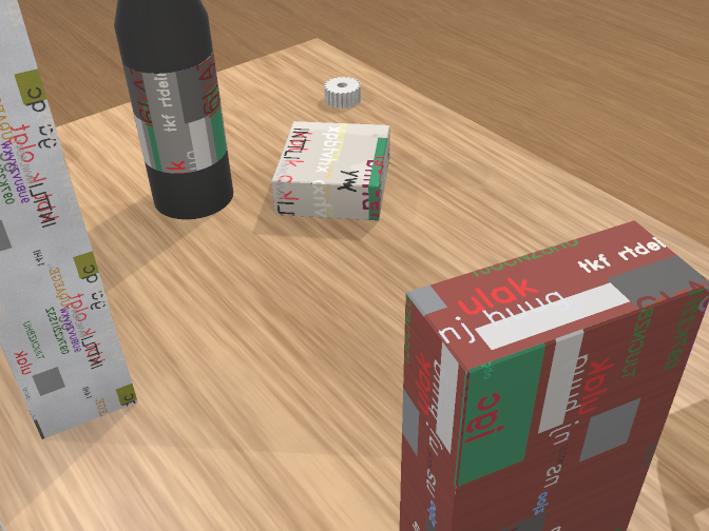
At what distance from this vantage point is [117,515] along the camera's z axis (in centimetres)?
38.3

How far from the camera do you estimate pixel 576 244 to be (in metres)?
0.275

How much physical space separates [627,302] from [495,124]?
2.182 m

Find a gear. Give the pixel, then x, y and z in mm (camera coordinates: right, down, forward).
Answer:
(342, 92), at (-11, -151, 685)

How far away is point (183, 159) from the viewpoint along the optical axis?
538 millimetres

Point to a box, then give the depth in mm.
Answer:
(332, 171), 560 mm

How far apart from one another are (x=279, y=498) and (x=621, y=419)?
0.179 metres

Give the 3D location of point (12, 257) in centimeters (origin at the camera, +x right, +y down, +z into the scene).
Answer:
(-15.3, -0.4, 35.0)

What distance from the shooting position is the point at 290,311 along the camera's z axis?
0.493 m

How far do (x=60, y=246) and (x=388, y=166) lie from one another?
1.028 ft

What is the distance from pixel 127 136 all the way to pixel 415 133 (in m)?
0.243

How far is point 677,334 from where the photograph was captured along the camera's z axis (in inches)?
10.51

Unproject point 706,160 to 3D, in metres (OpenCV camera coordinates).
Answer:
(0.967, -0.289, 2.187)

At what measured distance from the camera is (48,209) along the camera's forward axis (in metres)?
0.345

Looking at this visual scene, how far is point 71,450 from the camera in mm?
414

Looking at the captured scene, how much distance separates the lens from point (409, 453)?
30.3 cm

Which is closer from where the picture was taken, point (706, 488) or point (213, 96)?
point (706, 488)
